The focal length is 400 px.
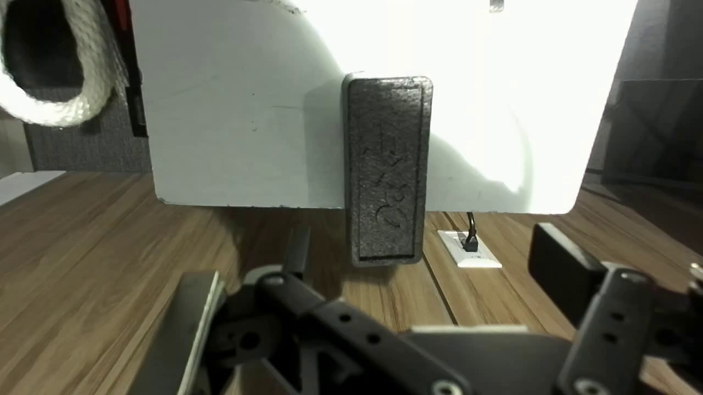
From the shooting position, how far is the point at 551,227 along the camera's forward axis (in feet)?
0.491

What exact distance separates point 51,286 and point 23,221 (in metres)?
0.283

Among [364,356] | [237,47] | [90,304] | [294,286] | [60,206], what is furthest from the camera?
[60,206]

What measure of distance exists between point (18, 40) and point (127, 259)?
48.6cm

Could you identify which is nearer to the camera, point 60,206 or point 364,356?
point 364,356

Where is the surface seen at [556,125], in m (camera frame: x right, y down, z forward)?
(0.134, -0.047, 0.262)

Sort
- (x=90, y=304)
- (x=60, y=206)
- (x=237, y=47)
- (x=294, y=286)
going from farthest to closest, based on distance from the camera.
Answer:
(x=60, y=206) > (x=90, y=304) > (x=237, y=47) > (x=294, y=286)

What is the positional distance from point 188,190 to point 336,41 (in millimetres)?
138

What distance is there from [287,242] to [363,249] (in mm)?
537

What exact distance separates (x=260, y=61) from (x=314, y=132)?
5.4 centimetres

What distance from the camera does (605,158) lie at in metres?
1.281

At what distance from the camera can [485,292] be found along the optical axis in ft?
2.204

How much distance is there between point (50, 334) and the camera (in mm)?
512

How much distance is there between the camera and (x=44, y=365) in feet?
1.527

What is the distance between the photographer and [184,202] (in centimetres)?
27.7

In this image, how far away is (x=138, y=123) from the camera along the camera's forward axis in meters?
0.266

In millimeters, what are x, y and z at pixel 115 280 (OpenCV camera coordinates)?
(-368, 130, 631)

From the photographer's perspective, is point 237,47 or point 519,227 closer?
point 237,47

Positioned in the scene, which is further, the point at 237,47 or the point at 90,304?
the point at 90,304

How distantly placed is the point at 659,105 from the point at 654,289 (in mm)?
1419

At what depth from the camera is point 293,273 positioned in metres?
0.117

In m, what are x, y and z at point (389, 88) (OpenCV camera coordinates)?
(0.021, -0.059, 0.216)

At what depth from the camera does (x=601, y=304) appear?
0.316 feet
